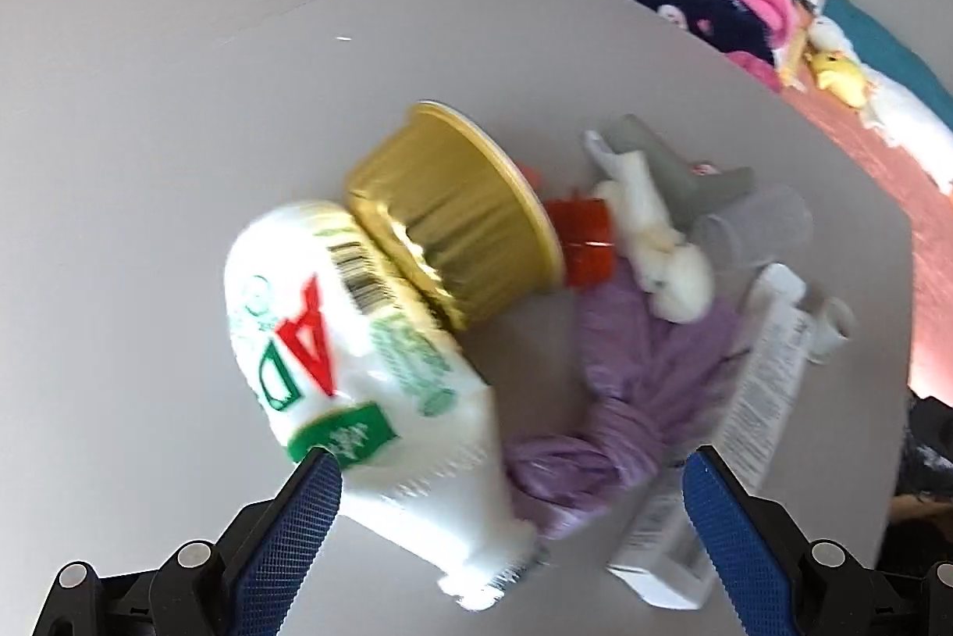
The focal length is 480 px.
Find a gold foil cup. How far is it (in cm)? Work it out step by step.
Pixel: (440, 198)
Edges: (401, 271), (517, 168)
Apparent span = √((517 − 401)² + (271 − 168)²) = 155 px
Physical span ≈ 4.4 cm
Distance from the camera = focal length × physical span / apparent span = 480 × 4.4 / 155 = 13.6 cm
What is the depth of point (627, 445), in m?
0.152
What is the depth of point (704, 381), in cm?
18.7
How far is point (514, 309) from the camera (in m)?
0.191
